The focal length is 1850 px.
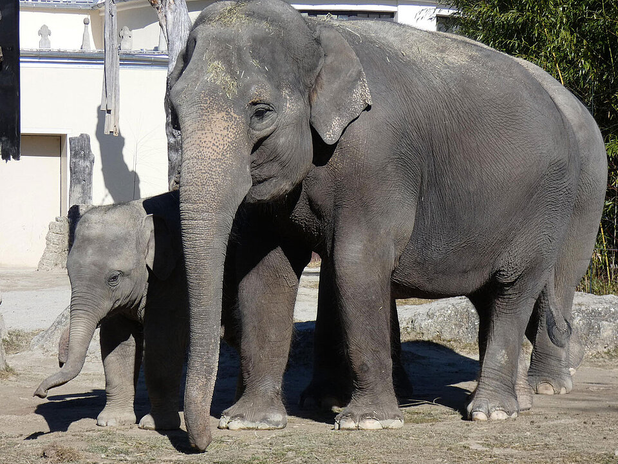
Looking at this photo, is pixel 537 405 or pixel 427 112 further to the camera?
pixel 537 405

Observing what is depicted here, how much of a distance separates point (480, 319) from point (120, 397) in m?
2.86

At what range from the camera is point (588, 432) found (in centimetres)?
1003

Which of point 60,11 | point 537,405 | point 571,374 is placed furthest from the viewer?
point 60,11

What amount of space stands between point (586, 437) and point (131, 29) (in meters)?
31.7

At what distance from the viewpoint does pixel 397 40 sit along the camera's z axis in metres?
11.0

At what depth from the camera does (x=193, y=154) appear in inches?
327

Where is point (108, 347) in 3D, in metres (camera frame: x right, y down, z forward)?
(-1.13, 0.65, 10.46)

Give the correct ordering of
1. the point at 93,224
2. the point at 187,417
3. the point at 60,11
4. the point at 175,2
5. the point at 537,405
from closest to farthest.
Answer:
the point at 187,417 → the point at 93,224 → the point at 537,405 → the point at 175,2 → the point at 60,11

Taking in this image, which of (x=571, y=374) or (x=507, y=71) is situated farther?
(x=571, y=374)

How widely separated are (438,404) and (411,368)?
126 inches

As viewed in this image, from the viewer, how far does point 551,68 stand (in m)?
21.5

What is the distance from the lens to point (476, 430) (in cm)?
1024

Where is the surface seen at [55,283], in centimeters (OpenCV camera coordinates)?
(-390, 79, 2844)

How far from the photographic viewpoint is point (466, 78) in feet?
35.6

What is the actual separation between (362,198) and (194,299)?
1.60 m

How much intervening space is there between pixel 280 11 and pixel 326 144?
71 centimetres

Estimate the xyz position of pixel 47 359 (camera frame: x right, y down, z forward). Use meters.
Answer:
(-2.25, 1.10, 15.95)

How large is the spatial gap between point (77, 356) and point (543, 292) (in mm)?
4242

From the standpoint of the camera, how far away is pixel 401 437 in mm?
9667

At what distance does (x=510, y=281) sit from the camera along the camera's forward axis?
1138cm

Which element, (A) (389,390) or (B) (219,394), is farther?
(B) (219,394)

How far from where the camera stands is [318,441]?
30.8 feet
